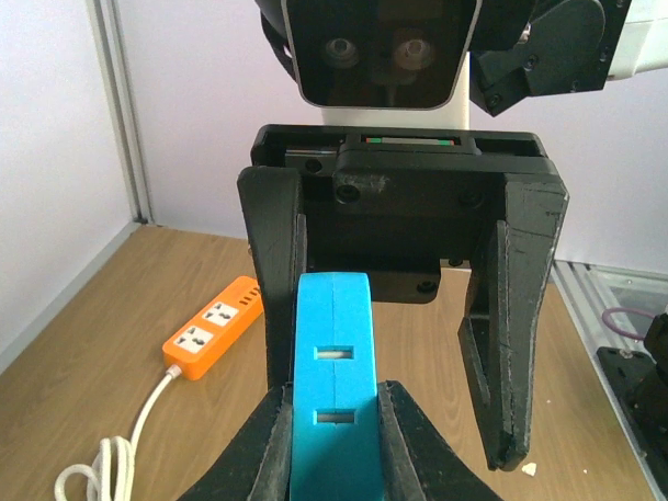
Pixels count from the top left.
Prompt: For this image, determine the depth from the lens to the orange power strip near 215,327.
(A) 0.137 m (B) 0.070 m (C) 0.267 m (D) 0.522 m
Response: (D)

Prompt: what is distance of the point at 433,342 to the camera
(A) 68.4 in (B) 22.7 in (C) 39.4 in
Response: (B)

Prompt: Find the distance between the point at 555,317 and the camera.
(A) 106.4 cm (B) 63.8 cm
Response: (B)

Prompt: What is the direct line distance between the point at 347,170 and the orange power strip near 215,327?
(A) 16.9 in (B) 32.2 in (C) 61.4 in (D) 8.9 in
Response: (A)

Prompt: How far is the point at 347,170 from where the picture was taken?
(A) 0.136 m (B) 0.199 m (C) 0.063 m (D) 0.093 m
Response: (A)

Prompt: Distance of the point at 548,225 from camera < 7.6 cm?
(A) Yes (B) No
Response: (B)

